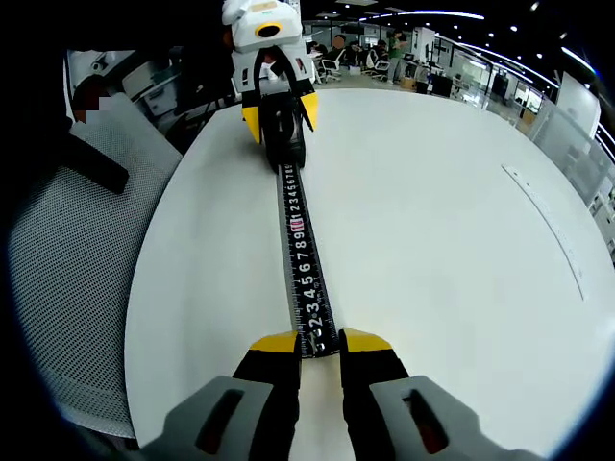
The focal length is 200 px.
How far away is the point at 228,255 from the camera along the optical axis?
0.167 m

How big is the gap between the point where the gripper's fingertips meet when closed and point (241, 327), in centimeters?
5.8

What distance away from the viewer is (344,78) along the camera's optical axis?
3503 millimetres

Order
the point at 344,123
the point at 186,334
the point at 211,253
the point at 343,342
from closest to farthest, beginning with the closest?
1. the point at 343,342
2. the point at 186,334
3. the point at 211,253
4. the point at 344,123

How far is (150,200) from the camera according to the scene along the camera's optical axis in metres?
0.238

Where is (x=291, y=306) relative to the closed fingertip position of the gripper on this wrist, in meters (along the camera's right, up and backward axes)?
(-0.021, 0.012, -0.014)

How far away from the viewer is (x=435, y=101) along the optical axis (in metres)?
0.478

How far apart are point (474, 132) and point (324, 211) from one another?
472 millimetres

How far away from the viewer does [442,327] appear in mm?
119

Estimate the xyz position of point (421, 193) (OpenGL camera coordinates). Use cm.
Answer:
(11.7, 4.8, -20.2)

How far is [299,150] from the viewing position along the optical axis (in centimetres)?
21.2

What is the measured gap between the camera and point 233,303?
14.1 centimetres

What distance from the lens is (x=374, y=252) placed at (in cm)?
16.2

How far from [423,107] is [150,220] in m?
0.652

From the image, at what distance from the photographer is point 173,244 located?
17.9cm

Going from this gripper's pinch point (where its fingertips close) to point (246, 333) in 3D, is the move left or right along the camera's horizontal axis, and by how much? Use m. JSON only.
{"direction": "left", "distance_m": 0.053}

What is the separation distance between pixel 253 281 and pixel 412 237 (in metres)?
0.141

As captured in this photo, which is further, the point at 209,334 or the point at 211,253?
the point at 211,253

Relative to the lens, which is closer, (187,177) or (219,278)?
(219,278)

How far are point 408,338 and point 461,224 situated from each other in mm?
134

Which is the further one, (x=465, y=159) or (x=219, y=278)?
(x=465, y=159)

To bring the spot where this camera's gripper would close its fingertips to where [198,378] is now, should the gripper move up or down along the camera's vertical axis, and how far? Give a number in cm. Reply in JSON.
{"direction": "down", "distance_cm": 4.3}

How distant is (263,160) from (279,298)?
7.41 inches

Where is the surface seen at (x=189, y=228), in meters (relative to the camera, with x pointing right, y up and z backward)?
(-0.136, 0.009, -0.191)

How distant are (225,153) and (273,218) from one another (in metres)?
0.180

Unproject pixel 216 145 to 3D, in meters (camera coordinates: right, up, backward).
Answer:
(-0.176, 0.162, -0.306)

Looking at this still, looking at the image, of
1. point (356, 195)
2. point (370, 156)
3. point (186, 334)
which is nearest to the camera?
point (186, 334)
